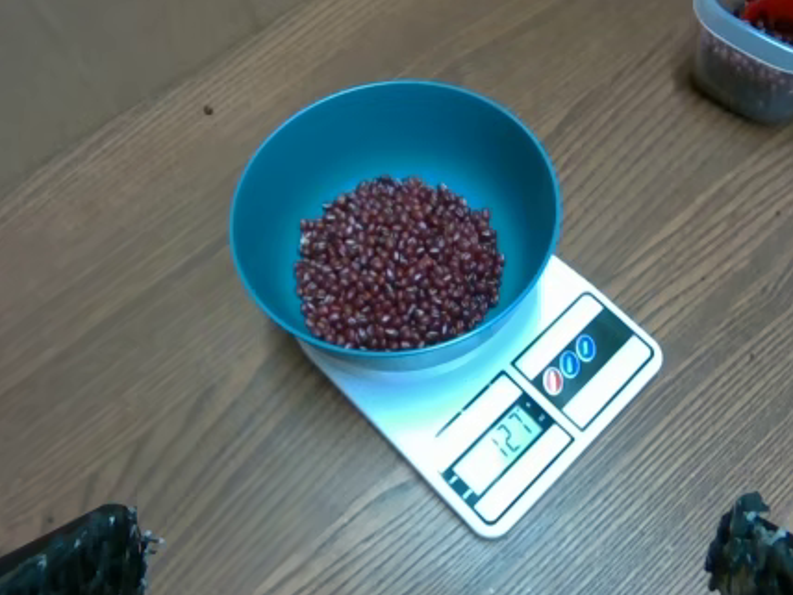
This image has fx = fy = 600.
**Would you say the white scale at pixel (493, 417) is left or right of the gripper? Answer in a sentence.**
To reach the white scale at pixel (493, 417), the hand has to go right.

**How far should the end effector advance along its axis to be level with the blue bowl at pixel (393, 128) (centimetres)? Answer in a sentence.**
The forward offset of the blue bowl at pixel (393, 128) from the gripper's fingertips along the approach axis is 30.3 cm.

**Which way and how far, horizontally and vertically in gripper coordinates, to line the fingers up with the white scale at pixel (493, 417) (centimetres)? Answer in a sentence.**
It's 3.2 cm right and 12.1 cm down in the gripper's frame.

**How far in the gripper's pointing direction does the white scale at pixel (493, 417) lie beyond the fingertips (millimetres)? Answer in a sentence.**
The approach depth from the fingertips to the white scale at pixel (493, 417) is about 209 mm.

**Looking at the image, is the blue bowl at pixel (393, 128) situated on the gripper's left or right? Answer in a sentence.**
In the photo, the blue bowl at pixel (393, 128) is found to the left of the gripper.

